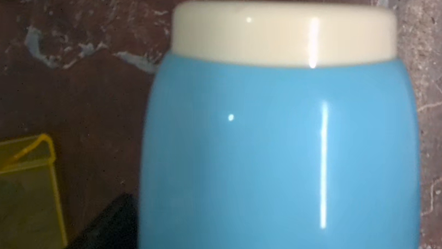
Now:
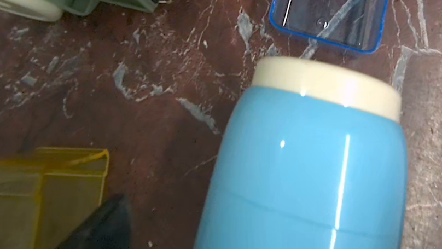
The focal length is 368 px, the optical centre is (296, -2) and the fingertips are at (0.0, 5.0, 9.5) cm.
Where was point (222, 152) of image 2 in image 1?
[143, 171]
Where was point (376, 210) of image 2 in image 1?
[381, 206]
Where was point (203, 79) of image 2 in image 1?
[141, 22]
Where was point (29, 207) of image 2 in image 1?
out of view
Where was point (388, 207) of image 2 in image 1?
[397, 192]
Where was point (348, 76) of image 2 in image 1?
[312, 18]
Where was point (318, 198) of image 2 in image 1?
[292, 221]
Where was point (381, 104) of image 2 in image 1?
[368, 44]
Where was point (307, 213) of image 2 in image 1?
out of view
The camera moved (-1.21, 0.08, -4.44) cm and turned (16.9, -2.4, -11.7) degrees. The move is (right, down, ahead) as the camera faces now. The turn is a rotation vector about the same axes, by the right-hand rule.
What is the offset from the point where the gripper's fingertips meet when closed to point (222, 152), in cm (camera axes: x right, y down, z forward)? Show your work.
Match in image 1: (143, 171)
Lens distortion: small
With the camera's turn undone = (143, 171) rotated by (-16.9, 2.4, 11.7) degrees = (83, 280)
Disparity in x = 83 - 222 = -139 px
Pixels from centre = 83 - 296 = -213 px
Depth = (focal length · move right - pixels from centre · move ahead) / disparity = (368 · (-1.21) - (-213) · (-4.44)) / (-139) = (-445.28 - 945.72) / (-139) = -1391 / (-139) = 10.0 cm
Right of the camera ≈ -2.0 cm
Down from the camera ≈ 3.9 cm
From the fingertips = (right, down, depth) - fingertips = (-2.0, 3.9, 10.0) - (0.0, 5.0, 9.5) = (-2.0, -1.1, 0.5) cm
Between the fingers? maybe
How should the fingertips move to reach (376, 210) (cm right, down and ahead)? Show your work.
Match in image 1: (381, 206)
Lens distortion: small
With the camera's turn undone = (381, 206) rotated by (-16.9, 2.4, 11.7) degrees = (353, 407)
Disparity in y = 407 - 210 = 197 px
Pixels from centre = 407 - (-2) = 409 px
Depth = (focal length · move down - pixels from centre · move ahead) / disparity = (368 · 0.08 - 409 · (-4.44)) / 197 = (29.44 - (-1815.96)) / 197 = 1845.4 / 197 = 9.4 cm
Right of the camera ≈ 2.0 cm
Down from the camera ≈ 5.1 cm
From the fingertips = (right, down, depth) - fingertips = (2.0, 5.1, 9.4) - (0.0, 5.0, 9.5) = (2.0, 0.1, -0.1) cm
Between the fingers? maybe
